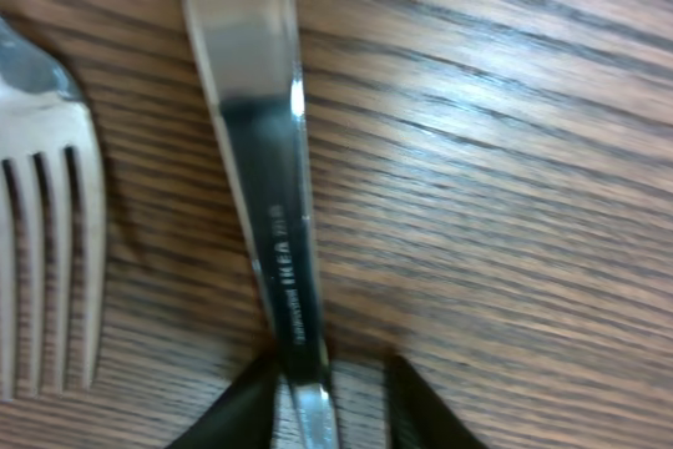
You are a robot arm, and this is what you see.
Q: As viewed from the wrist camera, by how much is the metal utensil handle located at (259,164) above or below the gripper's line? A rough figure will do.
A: 0.05 m up relative to the gripper axis.
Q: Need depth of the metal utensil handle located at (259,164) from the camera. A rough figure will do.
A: The camera is 0.08 m from the metal utensil handle located at (259,164).
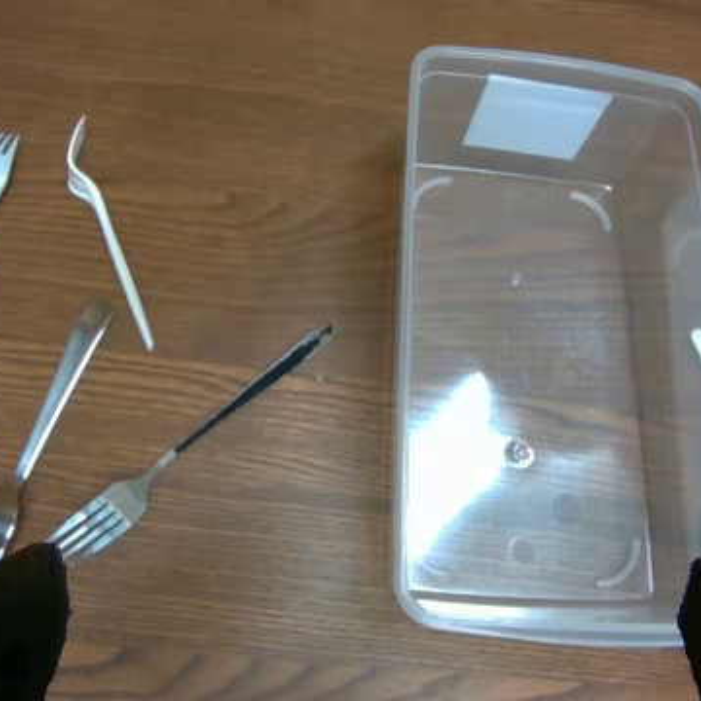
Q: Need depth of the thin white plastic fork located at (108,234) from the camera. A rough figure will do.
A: The camera is 0.40 m from the thin white plastic fork located at (108,234).
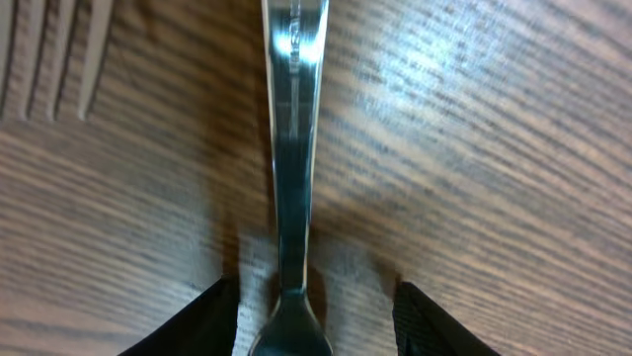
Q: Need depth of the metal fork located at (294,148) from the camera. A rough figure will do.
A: The camera is 0.08 m from the metal fork located at (294,148).
